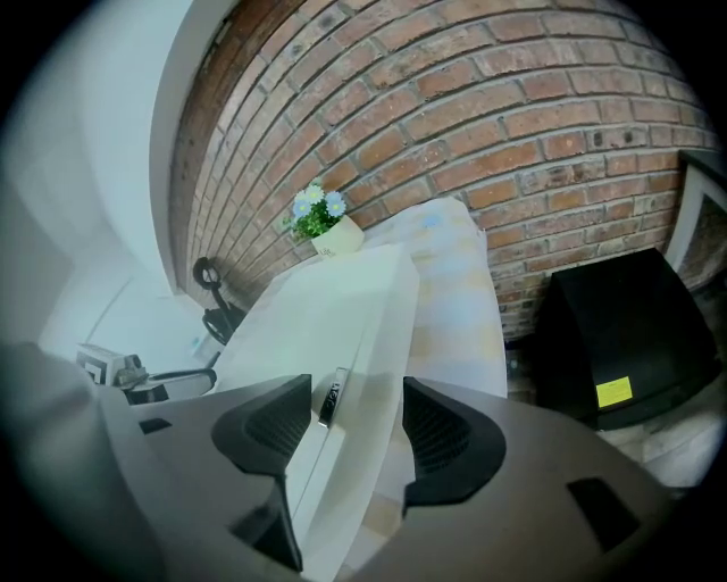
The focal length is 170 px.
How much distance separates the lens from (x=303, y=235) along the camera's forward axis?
403mm

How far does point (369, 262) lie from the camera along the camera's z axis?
17.4cm

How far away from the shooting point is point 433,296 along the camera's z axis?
0.606 feet

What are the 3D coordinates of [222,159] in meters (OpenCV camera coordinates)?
(-0.435, -0.415, 0.367)

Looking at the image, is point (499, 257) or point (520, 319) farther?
point (520, 319)

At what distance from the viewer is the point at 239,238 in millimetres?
619

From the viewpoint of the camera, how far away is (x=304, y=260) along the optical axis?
0.60 meters

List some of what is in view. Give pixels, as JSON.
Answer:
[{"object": "small metal latch", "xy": [331, 401]}]

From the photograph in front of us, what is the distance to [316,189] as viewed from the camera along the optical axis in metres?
0.29

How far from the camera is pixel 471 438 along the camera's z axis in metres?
0.05

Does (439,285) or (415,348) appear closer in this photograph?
(415,348)

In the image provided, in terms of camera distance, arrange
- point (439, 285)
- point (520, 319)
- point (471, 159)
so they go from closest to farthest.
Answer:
point (439, 285), point (471, 159), point (520, 319)

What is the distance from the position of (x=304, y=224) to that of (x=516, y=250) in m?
0.52

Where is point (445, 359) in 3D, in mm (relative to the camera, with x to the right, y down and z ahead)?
(72, 58, 133)

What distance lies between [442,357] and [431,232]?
210 mm

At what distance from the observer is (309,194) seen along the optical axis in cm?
29.0

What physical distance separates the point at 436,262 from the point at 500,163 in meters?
0.27
